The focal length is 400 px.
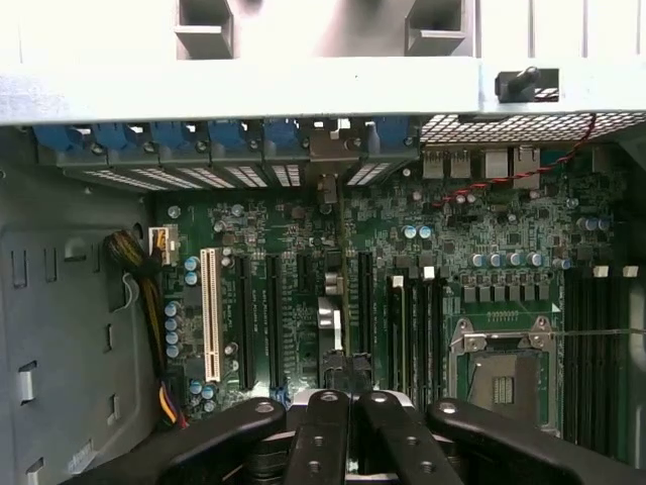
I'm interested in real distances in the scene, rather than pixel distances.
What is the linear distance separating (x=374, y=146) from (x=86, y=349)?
0.533ft

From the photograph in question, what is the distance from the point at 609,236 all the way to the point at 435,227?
124 millimetres

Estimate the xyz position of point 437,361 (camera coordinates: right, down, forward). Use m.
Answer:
(0.079, 0.078, 0.272)

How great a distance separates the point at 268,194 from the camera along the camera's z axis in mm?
265

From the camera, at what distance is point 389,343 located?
270 mm

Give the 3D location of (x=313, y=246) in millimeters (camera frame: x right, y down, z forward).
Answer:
(-6, -1, 268)

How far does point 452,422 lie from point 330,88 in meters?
0.095

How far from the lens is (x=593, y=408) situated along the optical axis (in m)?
0.279

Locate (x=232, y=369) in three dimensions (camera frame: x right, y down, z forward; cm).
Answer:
(-6.0, 8.2, 26.8)

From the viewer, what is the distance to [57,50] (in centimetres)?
27.1

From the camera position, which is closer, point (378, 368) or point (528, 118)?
point (528, 118)

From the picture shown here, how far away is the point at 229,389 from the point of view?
0.268 m

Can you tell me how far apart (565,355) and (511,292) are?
0.207ft

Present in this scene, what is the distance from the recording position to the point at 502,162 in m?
0.242

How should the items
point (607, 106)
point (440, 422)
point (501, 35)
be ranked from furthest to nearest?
point (501, 35) → point (607, 106) → point (440, 422)

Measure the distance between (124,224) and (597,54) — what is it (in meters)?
0.347

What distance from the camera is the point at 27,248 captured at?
149mm

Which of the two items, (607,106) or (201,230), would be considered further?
(201,230)

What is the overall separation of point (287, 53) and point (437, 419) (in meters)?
0.259

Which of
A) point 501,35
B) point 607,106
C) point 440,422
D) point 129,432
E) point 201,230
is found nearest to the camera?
point 440,422

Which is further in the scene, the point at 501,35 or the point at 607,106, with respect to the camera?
the point at 501,35

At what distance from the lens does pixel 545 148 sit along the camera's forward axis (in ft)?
0.817

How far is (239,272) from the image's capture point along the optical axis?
10.30 inches
